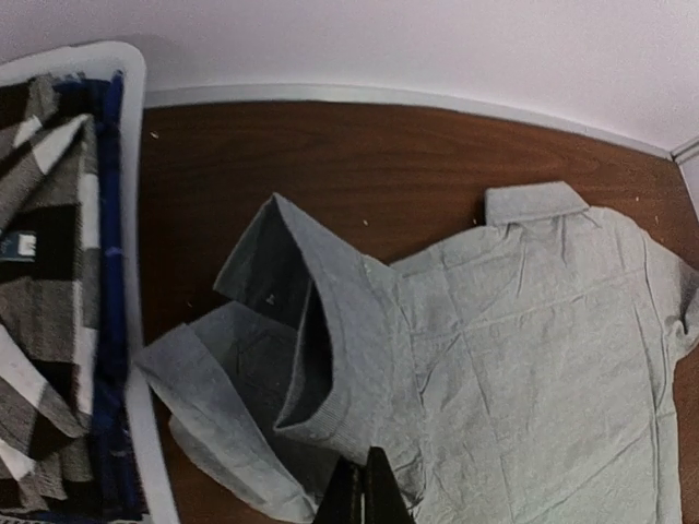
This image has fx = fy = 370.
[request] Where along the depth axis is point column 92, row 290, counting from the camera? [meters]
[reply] It's roughly 0.138 meters from the lens.
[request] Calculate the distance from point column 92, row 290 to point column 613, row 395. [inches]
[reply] About 18.9 inches.
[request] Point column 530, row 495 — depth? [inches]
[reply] About 11.1 inches from the camera.
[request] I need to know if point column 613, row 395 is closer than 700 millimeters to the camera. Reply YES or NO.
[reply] YES
